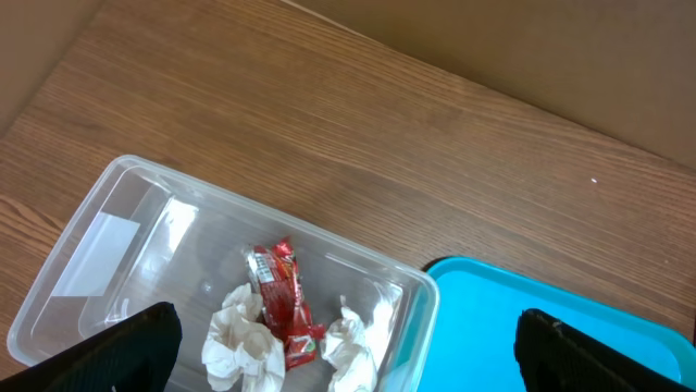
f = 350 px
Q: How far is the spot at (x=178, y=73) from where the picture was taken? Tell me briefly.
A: Close to 46 cm.
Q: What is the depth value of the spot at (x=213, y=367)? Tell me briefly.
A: Close to 31 cm.
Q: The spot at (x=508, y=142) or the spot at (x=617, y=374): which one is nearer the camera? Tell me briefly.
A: Going with the spot at (x=617, y=374).
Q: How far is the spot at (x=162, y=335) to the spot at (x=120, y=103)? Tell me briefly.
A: Somewhere around 46 cm.
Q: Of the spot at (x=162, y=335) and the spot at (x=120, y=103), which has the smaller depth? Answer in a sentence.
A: I'd say the spot at (x=162, y=335).
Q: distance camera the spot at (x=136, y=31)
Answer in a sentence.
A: The depth is 48 cm.
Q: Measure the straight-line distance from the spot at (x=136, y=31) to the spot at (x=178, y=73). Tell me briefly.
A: Just about 9 cm.
